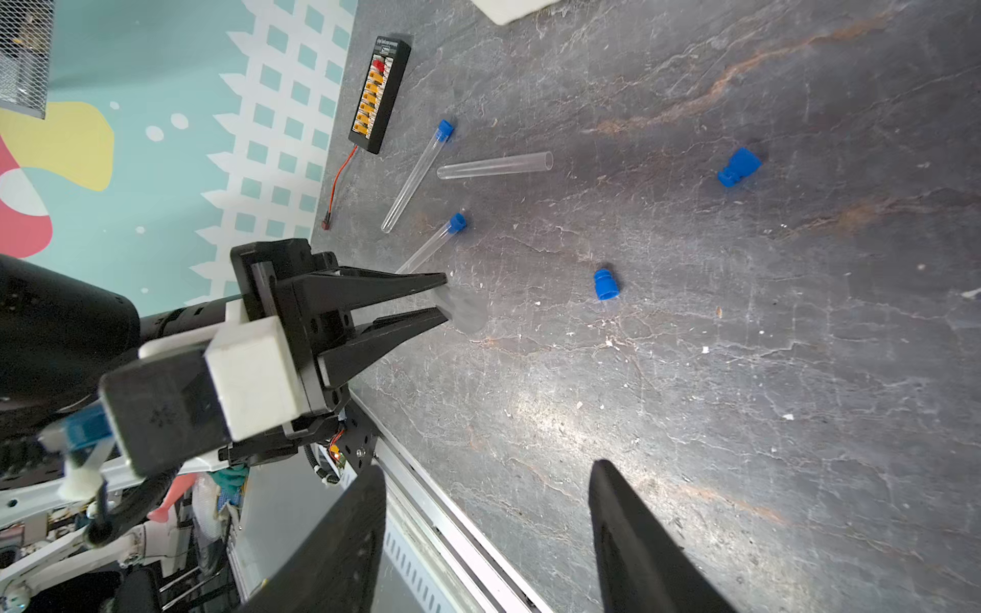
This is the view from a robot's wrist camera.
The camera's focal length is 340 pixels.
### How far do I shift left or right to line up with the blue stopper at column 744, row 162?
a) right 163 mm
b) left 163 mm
a

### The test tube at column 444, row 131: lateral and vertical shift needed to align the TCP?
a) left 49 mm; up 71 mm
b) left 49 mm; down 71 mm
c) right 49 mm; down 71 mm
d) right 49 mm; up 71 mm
a

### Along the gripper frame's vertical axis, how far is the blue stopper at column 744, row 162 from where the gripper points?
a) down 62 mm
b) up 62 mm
b

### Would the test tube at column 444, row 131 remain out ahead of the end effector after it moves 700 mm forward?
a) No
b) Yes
a

